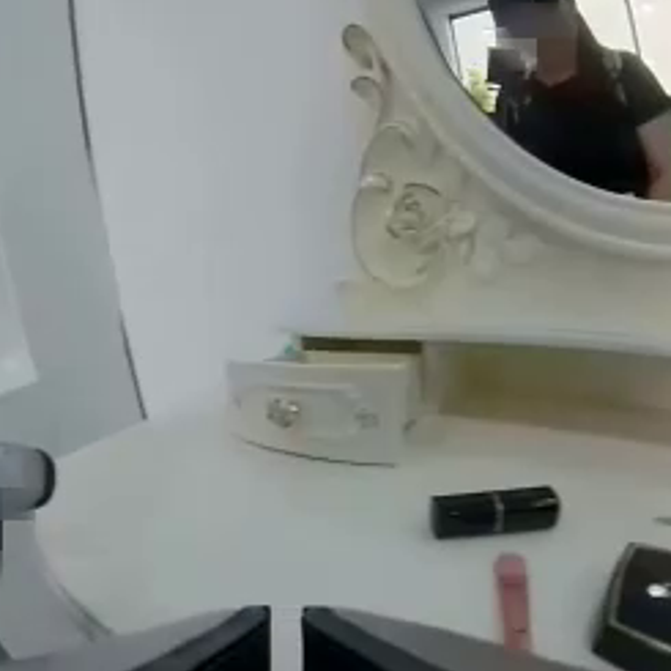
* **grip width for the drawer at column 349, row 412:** 7.5 cm.
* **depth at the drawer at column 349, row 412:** 30.3 cm.
